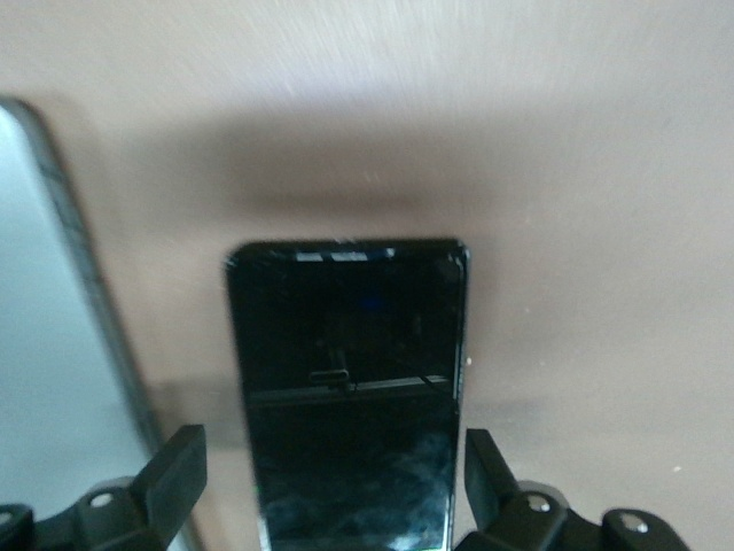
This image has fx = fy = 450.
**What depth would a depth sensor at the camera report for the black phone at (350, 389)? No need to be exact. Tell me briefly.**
I'd say 14 cm.

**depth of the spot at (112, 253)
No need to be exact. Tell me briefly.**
Depth: 14 cm.

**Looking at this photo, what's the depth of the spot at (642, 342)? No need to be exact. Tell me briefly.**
Roughly 15 cm.

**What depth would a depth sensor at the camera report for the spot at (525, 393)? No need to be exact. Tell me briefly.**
I'd say 15 cm.

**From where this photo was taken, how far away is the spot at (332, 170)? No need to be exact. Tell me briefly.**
Somewhere near 13 cm.

